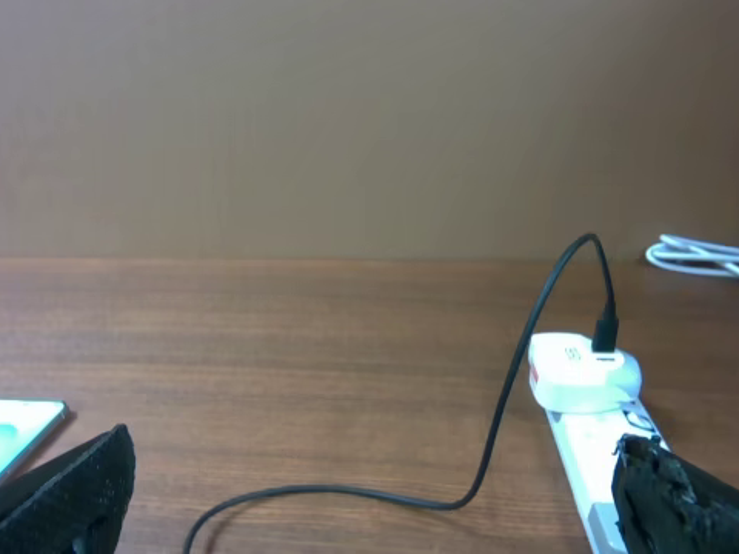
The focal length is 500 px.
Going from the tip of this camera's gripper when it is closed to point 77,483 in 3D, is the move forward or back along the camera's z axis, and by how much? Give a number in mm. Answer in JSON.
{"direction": "back", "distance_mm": 17}

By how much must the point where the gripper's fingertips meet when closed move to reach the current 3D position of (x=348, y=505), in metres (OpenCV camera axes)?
(-0.013, 0.105, 0.210)

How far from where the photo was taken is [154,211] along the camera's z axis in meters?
0.637

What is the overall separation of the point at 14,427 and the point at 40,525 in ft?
1.213

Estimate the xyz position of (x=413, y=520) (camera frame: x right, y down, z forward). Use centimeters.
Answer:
(2.6, 14.4, 29.4)

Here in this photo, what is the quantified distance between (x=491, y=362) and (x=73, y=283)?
492mm

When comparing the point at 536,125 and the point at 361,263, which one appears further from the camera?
the point at 361,263

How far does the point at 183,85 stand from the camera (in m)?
0.565

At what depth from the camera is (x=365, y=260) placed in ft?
2.102

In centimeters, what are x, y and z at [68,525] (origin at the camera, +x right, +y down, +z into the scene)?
(-4.6, 3.8, 7.7)

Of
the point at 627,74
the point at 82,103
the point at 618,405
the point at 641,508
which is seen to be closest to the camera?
the point at 641,508

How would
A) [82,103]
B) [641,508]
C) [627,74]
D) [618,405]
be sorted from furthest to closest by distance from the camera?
1. [82,103]
2. [627,74]
3. [618,405]
4. [641,508]

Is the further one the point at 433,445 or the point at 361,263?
the point at 361,263

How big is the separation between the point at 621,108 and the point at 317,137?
34.3cm

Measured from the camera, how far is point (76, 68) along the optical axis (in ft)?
1.848

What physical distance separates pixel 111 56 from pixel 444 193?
0.408 meters

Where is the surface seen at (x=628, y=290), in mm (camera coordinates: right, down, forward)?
(290, 15, 552)

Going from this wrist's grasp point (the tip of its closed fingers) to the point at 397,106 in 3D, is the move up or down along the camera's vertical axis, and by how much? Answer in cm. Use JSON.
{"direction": "up", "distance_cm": 22.6}

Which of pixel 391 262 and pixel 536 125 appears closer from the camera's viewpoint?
pixel 536 125

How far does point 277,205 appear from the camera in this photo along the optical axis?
0.623 meters

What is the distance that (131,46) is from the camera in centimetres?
55.0

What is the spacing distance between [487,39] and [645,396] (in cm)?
38.4

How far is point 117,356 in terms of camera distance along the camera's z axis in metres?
0.456

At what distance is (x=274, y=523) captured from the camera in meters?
0.295

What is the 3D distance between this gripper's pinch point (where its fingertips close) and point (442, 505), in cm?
23.6

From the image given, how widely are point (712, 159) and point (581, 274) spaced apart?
197mm

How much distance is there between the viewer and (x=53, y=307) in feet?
1.790
